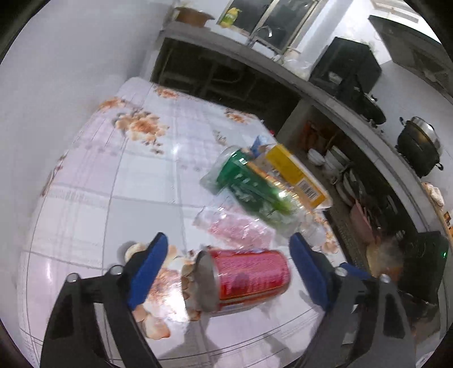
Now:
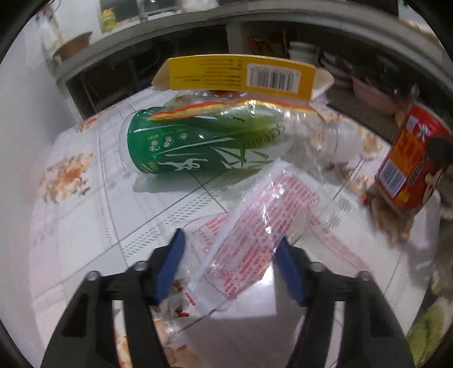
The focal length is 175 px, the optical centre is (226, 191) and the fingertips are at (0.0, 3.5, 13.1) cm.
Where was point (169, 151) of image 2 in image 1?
[242, 184]
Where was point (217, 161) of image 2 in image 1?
[258, 205]
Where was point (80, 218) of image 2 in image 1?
[148, 167]
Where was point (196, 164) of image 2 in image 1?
[246, 199]
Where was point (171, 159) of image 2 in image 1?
[239, 188]
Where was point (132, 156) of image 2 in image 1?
[222, 171]
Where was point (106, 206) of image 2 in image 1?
[175, 177]
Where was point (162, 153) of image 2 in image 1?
[238, 182]
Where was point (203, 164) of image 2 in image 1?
[250, 201]
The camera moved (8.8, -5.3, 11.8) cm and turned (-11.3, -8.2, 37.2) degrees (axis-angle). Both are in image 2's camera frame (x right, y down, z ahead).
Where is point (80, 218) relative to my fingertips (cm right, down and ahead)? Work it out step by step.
In image 1: (148, 167)
Lens distortion: too large to triangulate
Depth by eye ≈ 17.5 cm
Right of the camera ≈ -20.1 cm
Down from the camera ≈ 3.7 cm
From the fingertips = (right, down, depth) - fingertips = (-20.1, 3.7, 17.5) - (0.0, 3.5, 13.1) = (-20.1, 0.2, 4.4) cm
Between the fingers? no
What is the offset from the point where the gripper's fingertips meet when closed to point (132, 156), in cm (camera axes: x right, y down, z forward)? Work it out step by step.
In image 1: (222, 171)
Lens distortion: too large to triangulate
Depth by eye ≈ 14.1 cm
Right of the camera ≈ -8.6 cm
Down from the camera ≈ -3.2 cm
From the fingertips = (right, down, depth) - fingertips = (-8.6, -3.2, 14.1) - (0.0, 3.5, 13.1) = (-8.6, -6.7, 1.0) cm
Between the fingers? no
